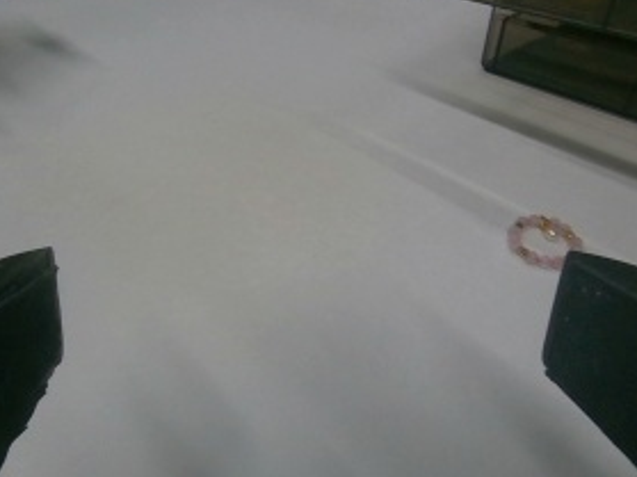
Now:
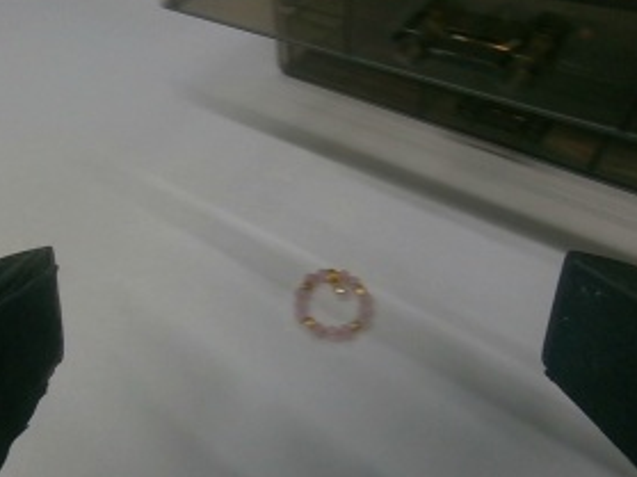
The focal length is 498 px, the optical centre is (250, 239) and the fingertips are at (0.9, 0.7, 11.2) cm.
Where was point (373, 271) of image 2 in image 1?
[580, 223]
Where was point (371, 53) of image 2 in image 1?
[630, 23]
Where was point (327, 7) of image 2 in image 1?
out of view
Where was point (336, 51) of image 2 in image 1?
[591, 22]
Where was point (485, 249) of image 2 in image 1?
out of view
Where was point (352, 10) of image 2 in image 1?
out of view
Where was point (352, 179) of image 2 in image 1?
[556, 155]
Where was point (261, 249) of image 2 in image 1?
[473, 196]
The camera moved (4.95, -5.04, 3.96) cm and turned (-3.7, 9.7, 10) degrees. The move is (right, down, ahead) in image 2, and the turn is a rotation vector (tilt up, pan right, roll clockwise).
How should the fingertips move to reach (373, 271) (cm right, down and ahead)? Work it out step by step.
Same point in image 1: (580, 223)
Lens distortion: small
With the camera's turn undone = (580, 223) rotated by (3.7, -9.7, -10) degrees = (463, 148)
Parallax in y = 148 − 271 = -123 px
Pixels from centre = 148 − 239 = -91 px
Depth = (focal length × move down − pixels from centre × move ahead) / parallax = (498 × (-5.04) − (-91) × 3.96) / (-123) = (-2509.92 − (-360.36)) / (-123) = -2149.56 / (-123) = 17.5 cm
Right of the camera = (x − centre x) × depth / focal length = (373 − 250) × 17.5 / 498 = 4.3 cm
Down from the camera = (y − centre y) × depth / focal length = (271 − 239) × 17.5 / 498 = 1.1 cm
Offset = (right, down, depth) − fingertips = (4.3, 1.1, 17.5) − (0.9, 0.7, 11.2) = (3.4, 0.4, 6.3) cm
Between the fingers? no
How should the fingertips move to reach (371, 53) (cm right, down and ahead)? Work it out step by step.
Same point in image 1: (630, 23)
Lens distortion: small
With the camera's turn undone = (630, 23) rotated by (3.7, -9.7, -10) degrees = (480, -45)
Parallax in x = 480 − 371 = 109 px
Pixels from centre = 480 − 250 = 230 px
Depth = (focal length × move right − pixels from centre × move ahead) / parallax = (498 × 4.95 − 230 × 3.96) / 109 = (2465.1 − 910.8) / 109 = 1554.3 / 109 = 14.3 cm
Right of the camera = (x − centre x) × depth / focal length = (371 − 250) × 14.3 / 498 = 3.5 cm
Down from the camera = (y − centre y) × depth / focal length = (53 − 239) × 14.3 / 498 = -5.3 cm
Offset = (right, down, depth) − fingertips = (3.5, -5.3, 14.3) − (0.9, 0.7, 11.2) = (2.6, -6.0, 3.1) cm
Between the fingers? no
